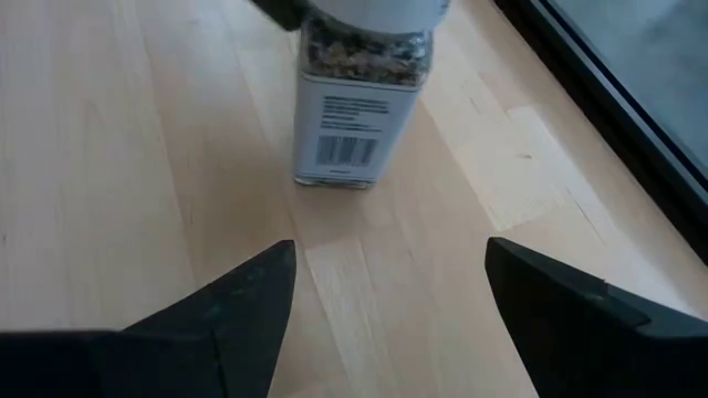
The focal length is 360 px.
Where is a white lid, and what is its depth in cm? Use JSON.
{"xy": [384, 22], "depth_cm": 9.6}
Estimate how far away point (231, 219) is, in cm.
16.6
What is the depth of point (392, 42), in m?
0.107
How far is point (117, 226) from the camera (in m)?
0.158
